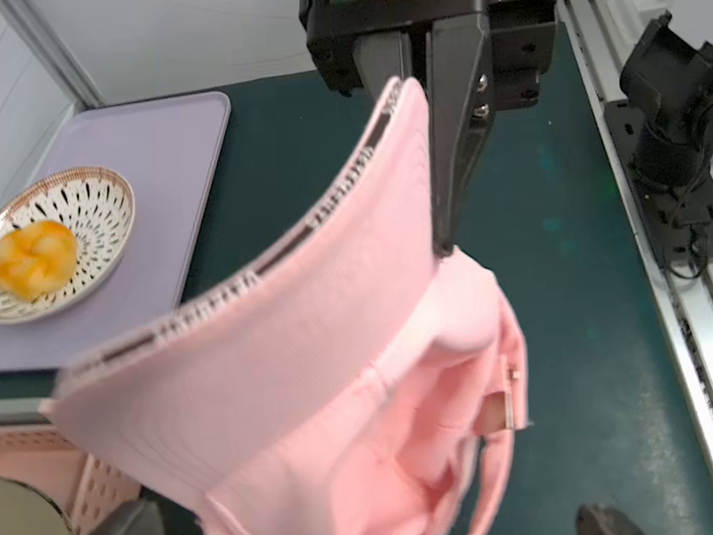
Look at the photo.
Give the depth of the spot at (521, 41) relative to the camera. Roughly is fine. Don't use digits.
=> Two hundred four millimetres
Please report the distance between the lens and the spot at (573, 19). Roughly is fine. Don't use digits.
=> Six hundred forty-nine millimetres
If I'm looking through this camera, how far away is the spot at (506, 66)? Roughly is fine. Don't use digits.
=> Two hundred sixteen millimetres
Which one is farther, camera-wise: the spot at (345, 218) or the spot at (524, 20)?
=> The spot at (524, 20)
